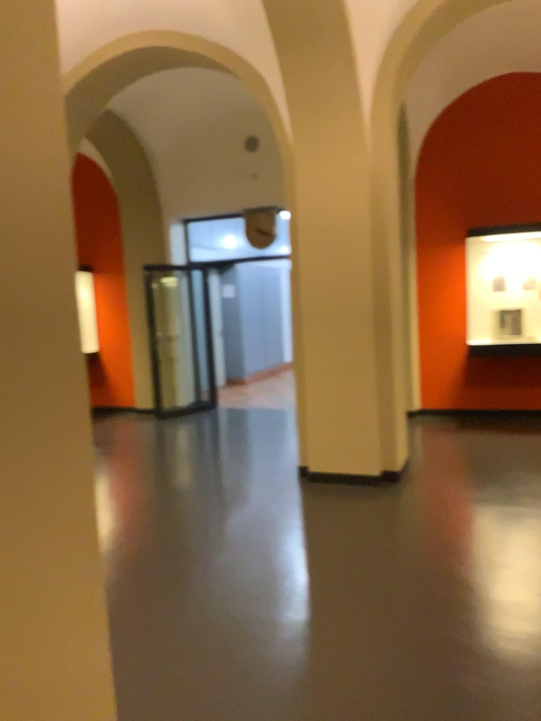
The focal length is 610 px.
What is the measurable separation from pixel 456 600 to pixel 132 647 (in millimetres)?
1507

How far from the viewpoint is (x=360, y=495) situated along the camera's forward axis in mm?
4445

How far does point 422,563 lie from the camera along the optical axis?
330 cm

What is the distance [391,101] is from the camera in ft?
14.6

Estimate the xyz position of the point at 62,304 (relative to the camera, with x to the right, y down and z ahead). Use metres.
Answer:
(-0.35, -0.08, 1.03)

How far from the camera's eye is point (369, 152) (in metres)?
4.51

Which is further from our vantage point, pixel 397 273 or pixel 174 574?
pixel 397 273

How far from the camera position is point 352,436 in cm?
475

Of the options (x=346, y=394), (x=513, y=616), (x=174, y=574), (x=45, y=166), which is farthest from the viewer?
(x=346, y=394)

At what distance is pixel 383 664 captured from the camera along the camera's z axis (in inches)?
95.6

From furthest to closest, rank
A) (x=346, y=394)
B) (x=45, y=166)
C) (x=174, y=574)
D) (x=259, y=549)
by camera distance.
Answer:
1. (x=346, y=394)
2. (x=259, y=549)
3. (x=174, y=574)
4. (x=45, y=166)

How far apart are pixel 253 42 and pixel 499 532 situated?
12.0 ft

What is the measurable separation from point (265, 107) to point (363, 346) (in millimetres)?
1937

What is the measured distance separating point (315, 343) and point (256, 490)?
3.98ft

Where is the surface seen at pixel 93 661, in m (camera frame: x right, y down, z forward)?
(-0.31, 0.54, 1.07)

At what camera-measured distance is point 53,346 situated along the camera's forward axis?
1.02 meters

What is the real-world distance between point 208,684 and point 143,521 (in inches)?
77.7

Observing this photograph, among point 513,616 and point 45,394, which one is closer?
point 45,394

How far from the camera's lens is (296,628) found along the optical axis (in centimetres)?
272

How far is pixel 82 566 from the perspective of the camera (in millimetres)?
1043

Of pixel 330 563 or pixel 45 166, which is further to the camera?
pixel 330 563

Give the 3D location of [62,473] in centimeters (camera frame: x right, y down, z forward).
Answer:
(-35, 20, 103)

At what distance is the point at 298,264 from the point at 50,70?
3.74 m
